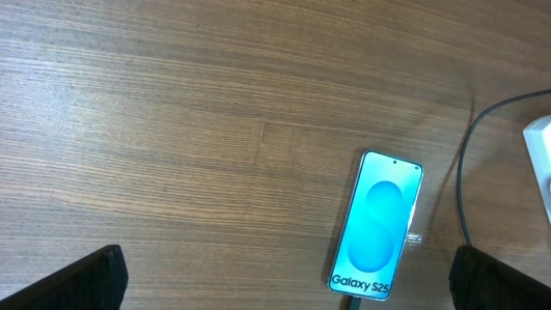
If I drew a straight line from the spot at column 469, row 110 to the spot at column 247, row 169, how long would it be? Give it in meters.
0.253 meters.
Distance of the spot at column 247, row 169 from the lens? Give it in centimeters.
31.9 centimeters.
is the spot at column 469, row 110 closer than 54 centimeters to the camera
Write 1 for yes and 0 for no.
1
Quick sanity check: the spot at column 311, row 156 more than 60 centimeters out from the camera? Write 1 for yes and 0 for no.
0
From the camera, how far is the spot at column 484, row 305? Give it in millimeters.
80 millimeters.
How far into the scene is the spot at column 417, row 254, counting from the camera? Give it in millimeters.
360 millimeters.
